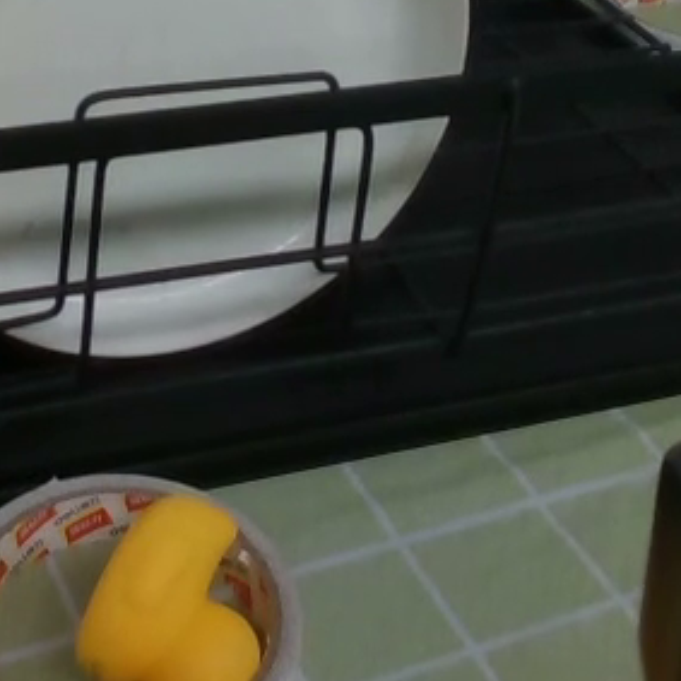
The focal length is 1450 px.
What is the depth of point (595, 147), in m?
0.619
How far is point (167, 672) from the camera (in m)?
0.372
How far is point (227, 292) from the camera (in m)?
0.496
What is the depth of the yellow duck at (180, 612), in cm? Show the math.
Actual size ≈ 4.7 cm
Opposite edges: (113, 553), (252, 677)
Apparent size = √((252 − 113)² + (677 − 553)²) = 186 px
Distance = focal length × actual size ÷ apparent size = 1450 × 4.7 ÷ 186 = 36.6 cm
